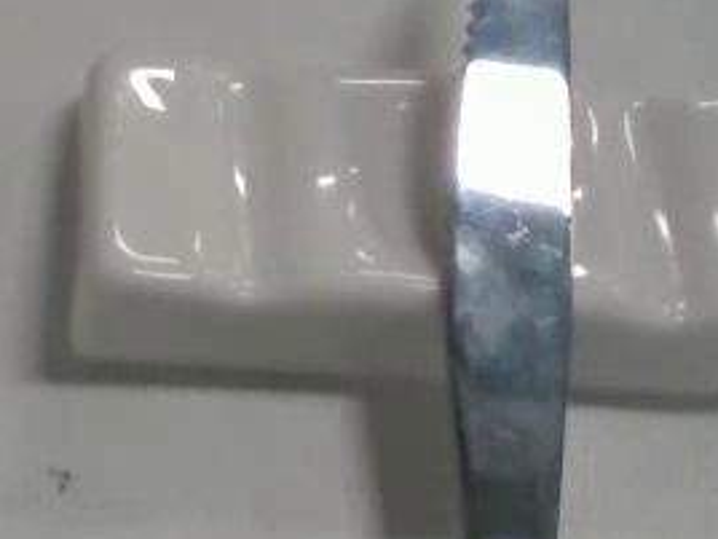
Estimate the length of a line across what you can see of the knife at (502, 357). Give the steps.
Physical size ≈ 1.6 cm
Opposite edges: (451, 357), (566, 358)
Apparent size = √((566 - 451)² + (358 - 357)²) = 115 px
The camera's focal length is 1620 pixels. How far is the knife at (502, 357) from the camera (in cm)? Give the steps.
Distance from the camera = focal length · physical size / apparent size = 1620 · 1.6 / 115 = 22.5 cm
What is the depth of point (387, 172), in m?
0.238
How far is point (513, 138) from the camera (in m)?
0.235
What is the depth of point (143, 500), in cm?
23.7
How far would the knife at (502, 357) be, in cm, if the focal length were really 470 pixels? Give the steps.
Distance from the camera = focal length · physical size / apparent size = 470 · 1.6 / 115 = 6.5 cm
